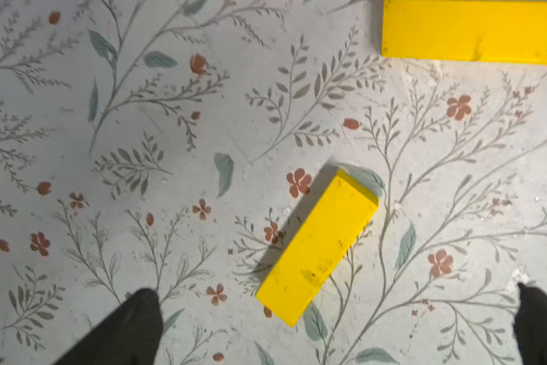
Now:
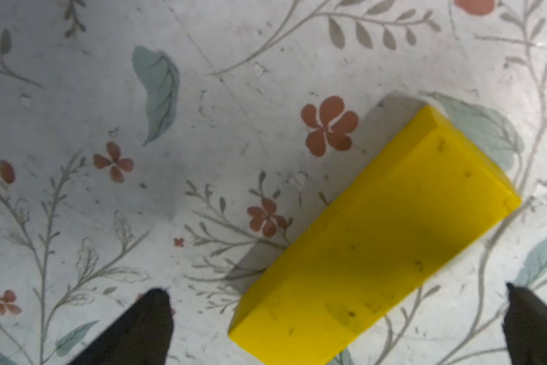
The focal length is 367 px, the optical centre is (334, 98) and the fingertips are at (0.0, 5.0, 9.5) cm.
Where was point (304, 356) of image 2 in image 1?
[292, 303]
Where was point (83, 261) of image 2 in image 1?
[181, 268]
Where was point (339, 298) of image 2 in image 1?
[306, 265]
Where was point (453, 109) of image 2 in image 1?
[351, 169]
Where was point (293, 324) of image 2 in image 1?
[286, 284]
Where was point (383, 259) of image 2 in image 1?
[324, 241]
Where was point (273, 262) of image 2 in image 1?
[277, 258]
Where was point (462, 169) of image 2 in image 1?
[349, 193]
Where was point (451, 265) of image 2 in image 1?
[364, 250]
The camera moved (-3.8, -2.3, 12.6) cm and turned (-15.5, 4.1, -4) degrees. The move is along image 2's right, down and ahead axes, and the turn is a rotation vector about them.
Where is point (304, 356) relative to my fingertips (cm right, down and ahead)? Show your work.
In image 1: (292, 303)
Lens distortion: small
Without the rotation = (292, 303) rotated by (15.5, -4.1, 4) degrees = (261, 185)
Parallax in y = 185 - 356 = -171 px
Pixels from centre = 185 - 98 = 87 px
Depth = (focal length * move down - pixels from centre * move ahead) / parallax = (367 * (-2.3) - 87 * 12.6) / (-171) = (-844.1 - 1096.2) / (-171) = -1940.3 / (-171) = 11.3 cm
Right of the camera ≈ -0.9 cm
Down from the camera ≈ 7.4 cm
Offset = (right, down, depth) - fingertips = (-0.9, 7.4, 11.3) - (0.0, 5.0, 9.5) = (-0.9, 2.4, 1.8) cm
Between the fingers? no
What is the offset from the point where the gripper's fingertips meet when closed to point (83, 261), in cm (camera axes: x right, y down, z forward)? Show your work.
In image 1: (181, 268)
Lens distortion: small, but non-square pixels can throw off triangulation
Depth by eye ≈ 12.6 cm
Right of the camera ≈ -8.6 cm
Down from the camera ≈ 5.2 cm
Offset = (right, down, depth) - fingertips = (-8.6, 5.2, 12.6) - (0.0, 5.0, 9.5) = (-8.6, 0.2, 3.1) cm
Between the fingers? no
